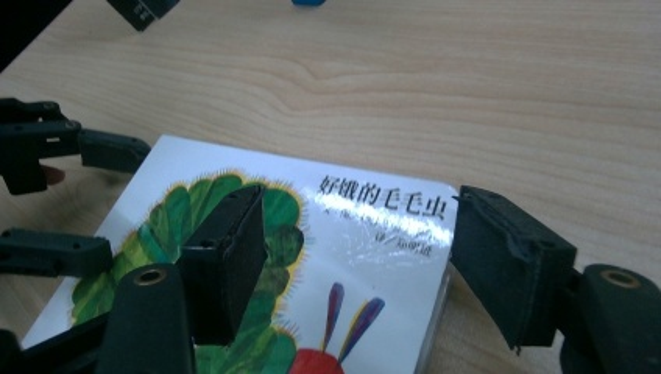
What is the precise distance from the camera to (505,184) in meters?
0.13

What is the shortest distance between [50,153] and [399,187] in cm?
20.0

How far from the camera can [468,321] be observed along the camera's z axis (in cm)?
11.6

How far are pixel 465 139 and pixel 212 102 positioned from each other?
6.49 inches

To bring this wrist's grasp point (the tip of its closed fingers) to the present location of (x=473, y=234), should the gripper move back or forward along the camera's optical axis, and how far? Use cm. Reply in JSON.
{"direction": "back", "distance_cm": 2.8}

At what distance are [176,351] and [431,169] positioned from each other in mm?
124

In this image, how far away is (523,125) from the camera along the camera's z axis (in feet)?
0.47

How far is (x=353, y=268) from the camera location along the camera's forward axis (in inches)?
4.01

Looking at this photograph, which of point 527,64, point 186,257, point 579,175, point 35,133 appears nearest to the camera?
point 186,257

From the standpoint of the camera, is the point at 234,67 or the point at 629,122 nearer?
the point at 629,122

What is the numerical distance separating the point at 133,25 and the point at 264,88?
20.0 cm

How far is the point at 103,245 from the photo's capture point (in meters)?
0.16

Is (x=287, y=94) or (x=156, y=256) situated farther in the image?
(x=287, y=94)

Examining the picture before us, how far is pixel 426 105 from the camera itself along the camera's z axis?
16.5 cm

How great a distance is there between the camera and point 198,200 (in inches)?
6.60

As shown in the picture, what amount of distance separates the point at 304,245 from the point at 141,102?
218mm

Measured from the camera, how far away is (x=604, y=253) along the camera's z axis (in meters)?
0.11

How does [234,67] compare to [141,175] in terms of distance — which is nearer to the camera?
[141,175]

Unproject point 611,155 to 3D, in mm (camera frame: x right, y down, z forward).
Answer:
(104, -12, 124)

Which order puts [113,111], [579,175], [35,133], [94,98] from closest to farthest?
[579,175], [35,133], [113,111], [94,98]

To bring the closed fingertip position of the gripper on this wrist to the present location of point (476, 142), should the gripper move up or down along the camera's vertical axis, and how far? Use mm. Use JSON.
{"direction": "up", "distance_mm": 26}

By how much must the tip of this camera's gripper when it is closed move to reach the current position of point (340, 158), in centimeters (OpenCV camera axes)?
(-0.3, -2.1, 5.6)

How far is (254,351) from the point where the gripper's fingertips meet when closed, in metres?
0.06

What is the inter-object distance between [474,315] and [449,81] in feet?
0.36

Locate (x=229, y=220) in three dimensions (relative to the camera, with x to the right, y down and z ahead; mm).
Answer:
(-23, 8, 78)

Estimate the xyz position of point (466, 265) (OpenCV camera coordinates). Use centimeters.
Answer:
(3.6, 2.1, 8.8)

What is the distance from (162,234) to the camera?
16.5cm
